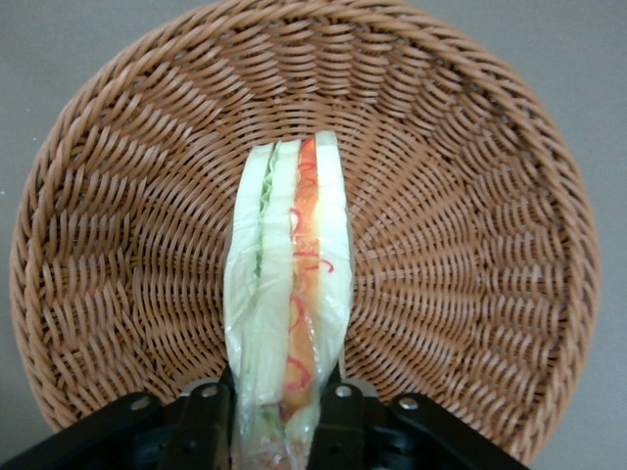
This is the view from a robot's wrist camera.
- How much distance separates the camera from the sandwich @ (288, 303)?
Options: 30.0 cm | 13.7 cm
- 13.7 cm
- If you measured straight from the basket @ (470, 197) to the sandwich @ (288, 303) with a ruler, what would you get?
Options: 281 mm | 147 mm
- 147 mm
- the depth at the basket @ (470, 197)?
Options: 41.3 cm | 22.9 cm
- 22.9 cm
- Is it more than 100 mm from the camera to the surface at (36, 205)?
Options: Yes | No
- Yes
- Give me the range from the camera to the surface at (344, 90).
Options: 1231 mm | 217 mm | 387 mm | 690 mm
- 217 mm
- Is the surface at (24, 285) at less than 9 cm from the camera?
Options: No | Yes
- No
